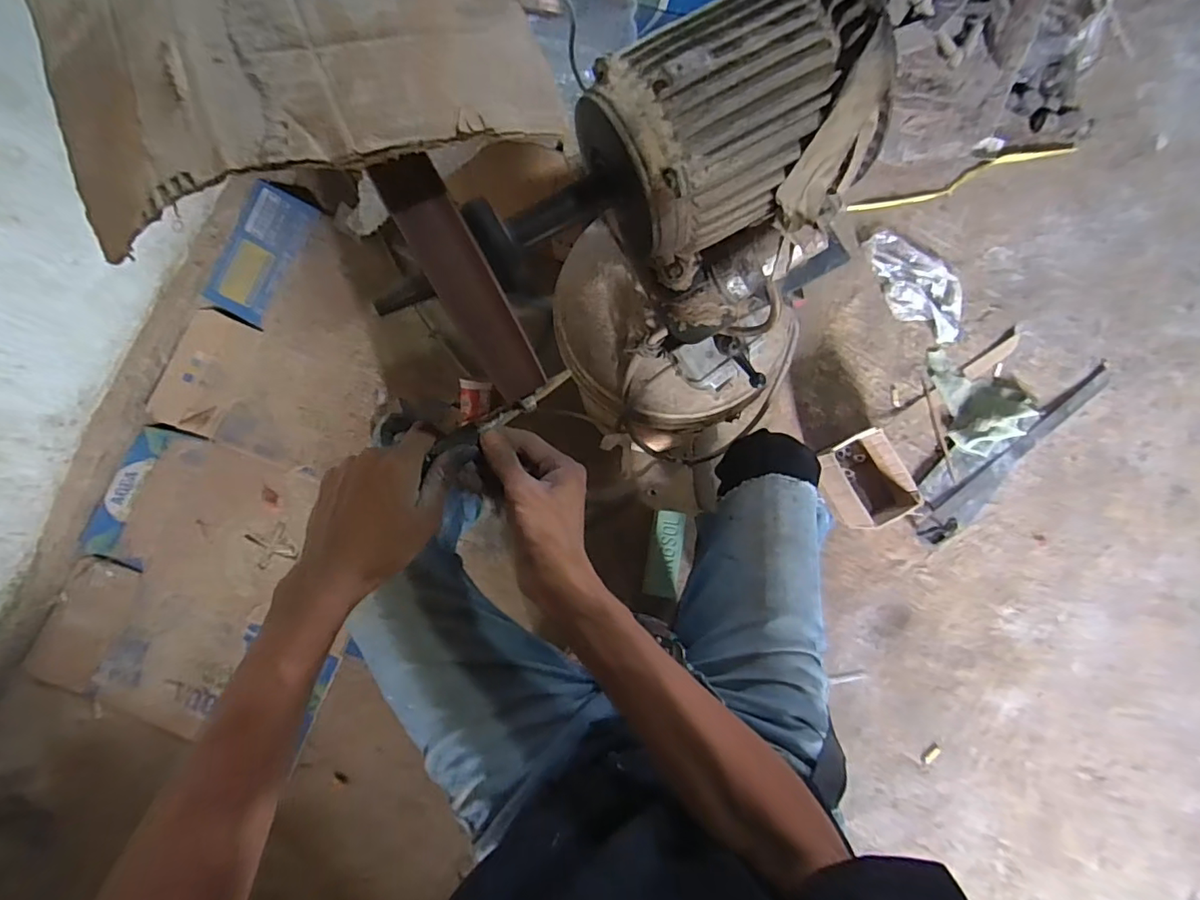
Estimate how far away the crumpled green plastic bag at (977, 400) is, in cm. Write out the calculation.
Endpoints: (941, 403), (1037, 403)
Real span ~ 18.2 cm
Apparent span = 1037 - 941 = 96 px
Focal length ~ 530 px
Depth = focal length * real span / apparent span = 530 * 18.2 / 96 = 100.5 cm
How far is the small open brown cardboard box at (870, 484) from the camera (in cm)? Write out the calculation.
Endpoints: (845, 440), (887, 525)
Real span ~ 17.0 cm
Apparent span = sqrt((887 - 845)**2 + (525 - 440)**2) = 95 px
Depth = focal length * real span / apparent span = 530 * 17.0 / 95 = 94.8 cm
